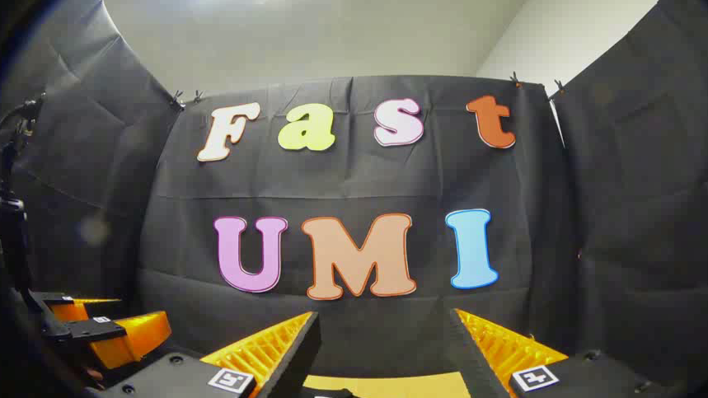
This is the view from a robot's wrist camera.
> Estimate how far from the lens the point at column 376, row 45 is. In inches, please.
81.2
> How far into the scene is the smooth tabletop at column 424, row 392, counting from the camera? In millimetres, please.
599
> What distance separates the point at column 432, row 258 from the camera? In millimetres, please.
841
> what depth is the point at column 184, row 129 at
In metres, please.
0.918
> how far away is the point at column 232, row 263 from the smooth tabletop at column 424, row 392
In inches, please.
30.4
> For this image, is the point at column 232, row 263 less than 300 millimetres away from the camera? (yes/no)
no
